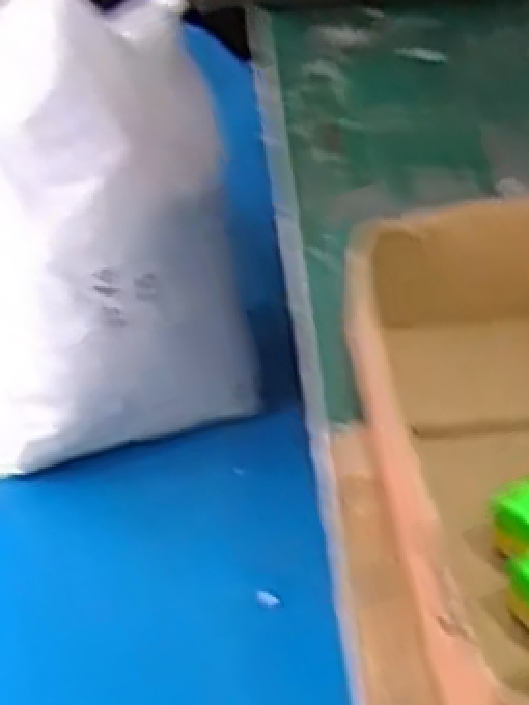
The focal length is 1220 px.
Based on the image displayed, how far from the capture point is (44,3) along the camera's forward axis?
1578mm

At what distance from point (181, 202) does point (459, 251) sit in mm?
1023

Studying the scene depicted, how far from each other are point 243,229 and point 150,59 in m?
0.255

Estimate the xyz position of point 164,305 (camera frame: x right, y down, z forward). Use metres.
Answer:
(-0.134, -0.060, 1.718)

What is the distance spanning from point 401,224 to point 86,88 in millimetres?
995

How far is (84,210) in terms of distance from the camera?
1.627 metres

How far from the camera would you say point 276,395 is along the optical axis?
5.946 feet

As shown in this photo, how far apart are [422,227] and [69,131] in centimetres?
101.6

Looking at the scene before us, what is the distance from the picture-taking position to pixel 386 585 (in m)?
0.586

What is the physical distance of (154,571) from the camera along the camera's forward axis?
5.268ft

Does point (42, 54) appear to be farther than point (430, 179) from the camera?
Yes

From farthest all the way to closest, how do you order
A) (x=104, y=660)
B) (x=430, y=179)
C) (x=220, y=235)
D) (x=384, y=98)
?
1. (x=220, y=235)
2. (x=104, y=660)
3. (x=384, y=98)
4. (x=430, y=179)

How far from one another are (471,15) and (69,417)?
0.773 m

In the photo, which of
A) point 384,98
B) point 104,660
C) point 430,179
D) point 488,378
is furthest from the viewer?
point 104,660

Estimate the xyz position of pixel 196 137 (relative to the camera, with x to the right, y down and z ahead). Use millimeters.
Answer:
(-89, -286, 1736)

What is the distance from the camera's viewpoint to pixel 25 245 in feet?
5.354

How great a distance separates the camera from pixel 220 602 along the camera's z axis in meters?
1.548

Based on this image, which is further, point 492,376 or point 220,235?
point 220,235

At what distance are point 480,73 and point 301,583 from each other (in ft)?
2.285

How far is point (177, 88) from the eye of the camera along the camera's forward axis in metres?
1.708

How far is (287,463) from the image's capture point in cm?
173.4

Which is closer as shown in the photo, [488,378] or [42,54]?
[488,378]

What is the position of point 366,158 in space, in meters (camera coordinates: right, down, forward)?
(0.077, -0.143, 0.935)
